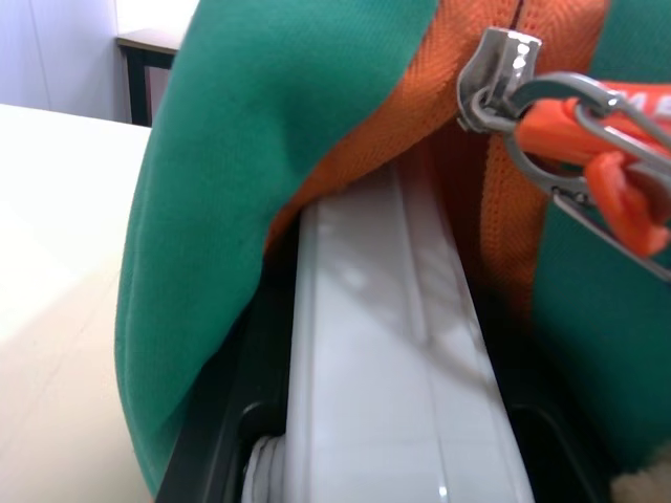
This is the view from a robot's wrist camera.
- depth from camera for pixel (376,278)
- 6.2 cm
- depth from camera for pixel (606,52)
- 5.7 cm
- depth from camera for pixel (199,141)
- 5.5 cm
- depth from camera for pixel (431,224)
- 7.0 cm
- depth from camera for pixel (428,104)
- 6.0 cm
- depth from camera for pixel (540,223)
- 6.4 cm
